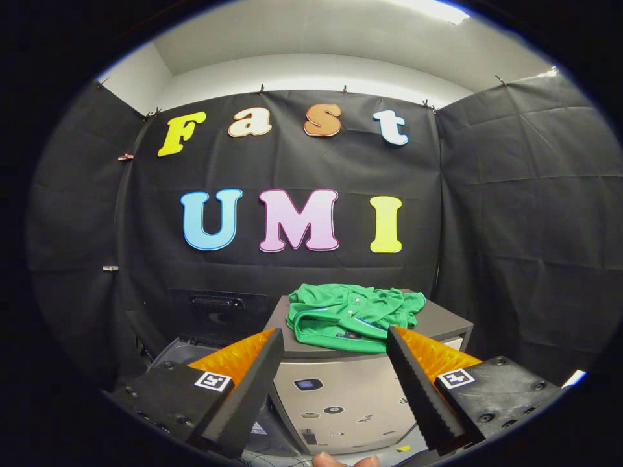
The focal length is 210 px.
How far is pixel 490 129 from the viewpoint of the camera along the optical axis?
2.013 ft

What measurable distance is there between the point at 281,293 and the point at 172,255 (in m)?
0.61

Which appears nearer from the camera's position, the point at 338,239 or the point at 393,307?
the point at 393,307

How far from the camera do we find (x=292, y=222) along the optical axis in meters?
0.99

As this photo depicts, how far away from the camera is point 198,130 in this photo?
3.148 ft

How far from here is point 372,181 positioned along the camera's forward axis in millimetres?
1003

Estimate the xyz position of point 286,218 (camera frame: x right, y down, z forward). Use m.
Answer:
(-0.117, -0.078, 0.985)

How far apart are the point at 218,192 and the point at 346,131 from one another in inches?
29.37

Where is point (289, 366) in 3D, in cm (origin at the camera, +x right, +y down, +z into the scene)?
(-4.7, 26.7, 30.4)

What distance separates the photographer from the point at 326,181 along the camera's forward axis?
39.34 inches

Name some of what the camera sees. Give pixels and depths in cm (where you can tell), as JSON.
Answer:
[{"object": "dark washing machine", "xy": [201, 324], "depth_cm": 59.1}, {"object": "grey cabinet", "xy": [337, 402]}]

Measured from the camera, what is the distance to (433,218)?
39.29 inches

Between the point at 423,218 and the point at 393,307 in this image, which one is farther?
the point at 423,218

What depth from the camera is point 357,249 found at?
39.09 inches

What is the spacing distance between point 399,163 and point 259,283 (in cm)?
99.0

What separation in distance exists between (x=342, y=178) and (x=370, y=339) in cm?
86.3

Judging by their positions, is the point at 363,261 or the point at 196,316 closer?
the point at 196,316

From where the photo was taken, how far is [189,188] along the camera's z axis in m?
0.95
